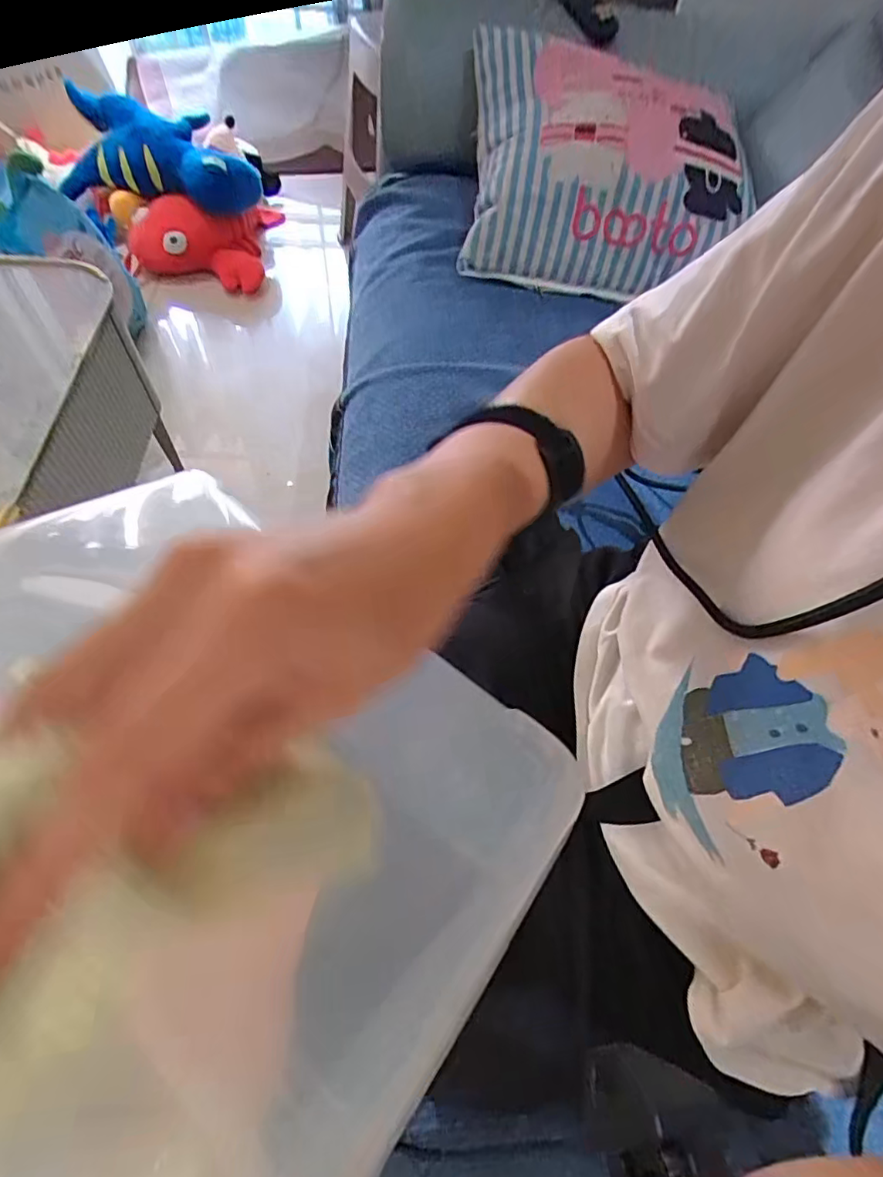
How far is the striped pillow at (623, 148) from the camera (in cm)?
72.6
